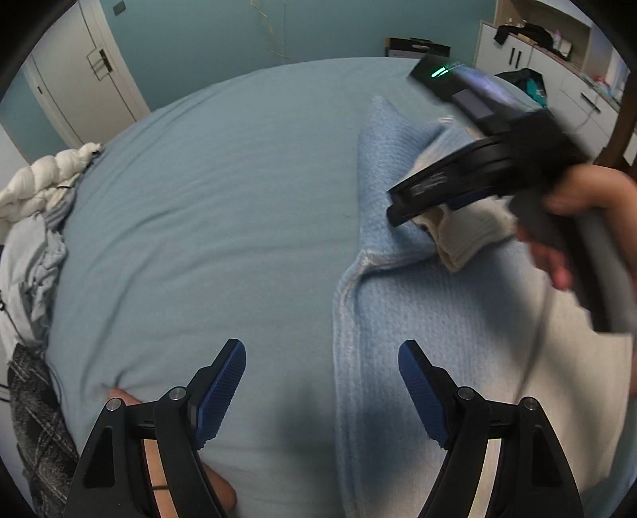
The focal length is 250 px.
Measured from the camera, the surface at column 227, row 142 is 36.9 cm away.
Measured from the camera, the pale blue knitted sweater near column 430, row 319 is 21.0 cm away.
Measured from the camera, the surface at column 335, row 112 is 37.9 cm away.
